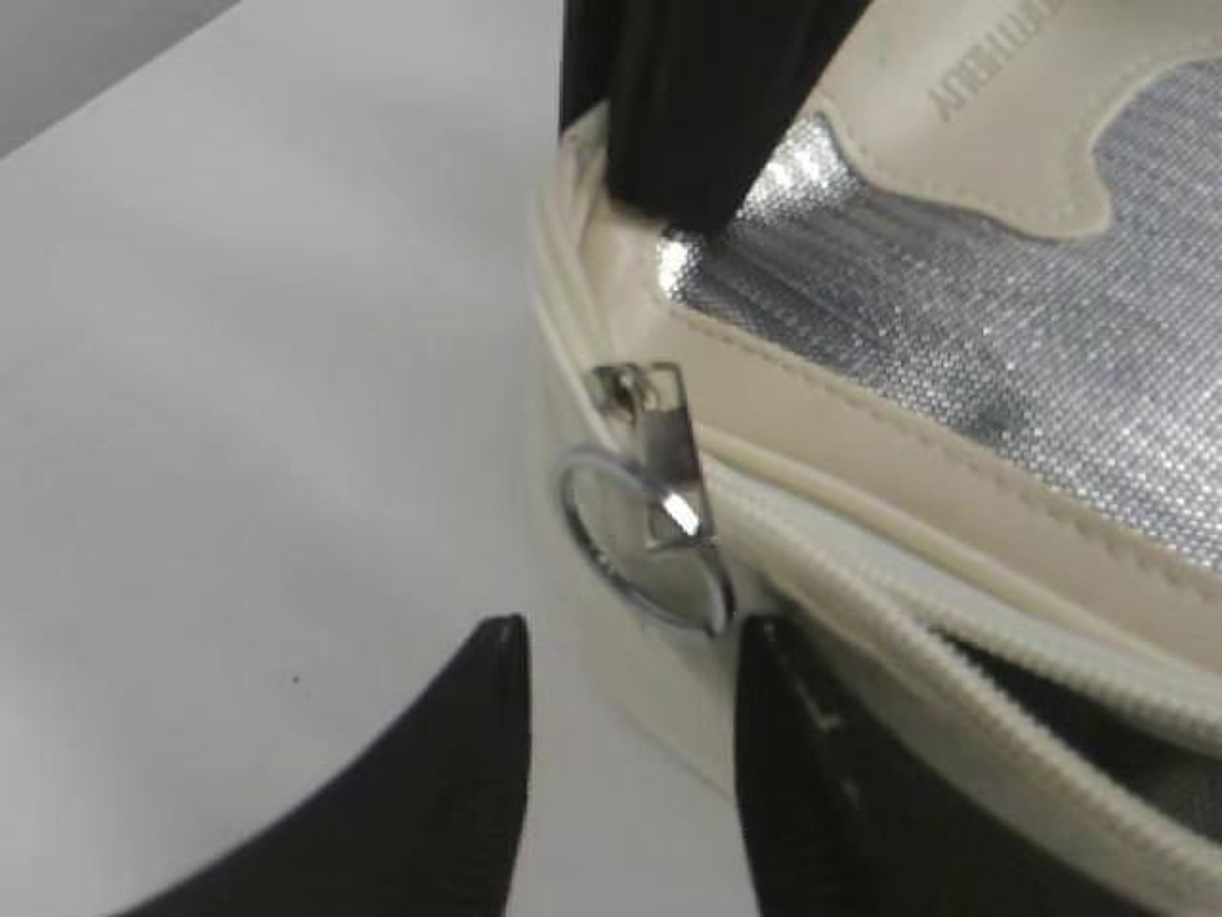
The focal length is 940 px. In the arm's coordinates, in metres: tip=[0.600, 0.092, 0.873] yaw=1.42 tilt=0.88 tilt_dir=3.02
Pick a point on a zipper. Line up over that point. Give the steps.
Zipper: at (900, 575)
Spot straight below the gripper: (640, 823)
Error right in the image: about 0.032 m
Error up in the image: about 0.011 m
Image right, in the arm's axes = (cos(yaw), sin(yaw)) = (cos(1.42), sin(1.42)) = (0.150, 0.989)
Image up, in the arm's axes = (-sin(yaw), cos(yaw)) = (-0.989, 0.150)
Move = error right * image right + error up * image up = 0.032 * (0.150, 0.989) + 0.011 * (-0.989, 0.150) = (-0.006, 0.033) m
New position = tip + move = (0.600, 0.092) + (-0.006, 0.033) = (0.594, 0.125) m
Length of the move = sqrt((-0.006)^2 + 0.033^2) = 0.034 m
Lined up before moving (within 0.02 m)? 0.034 >= 0.02, so no
